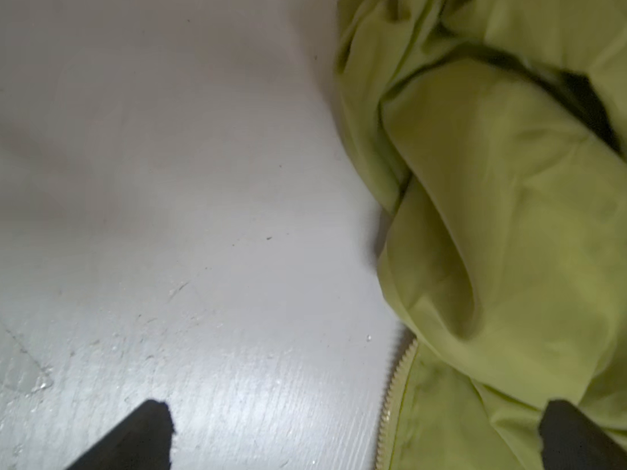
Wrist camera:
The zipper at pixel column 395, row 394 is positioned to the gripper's right.
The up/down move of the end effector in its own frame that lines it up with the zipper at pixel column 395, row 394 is 9.6 centimeters down.
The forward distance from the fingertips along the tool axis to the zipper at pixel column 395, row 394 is 8.5 centimeters.
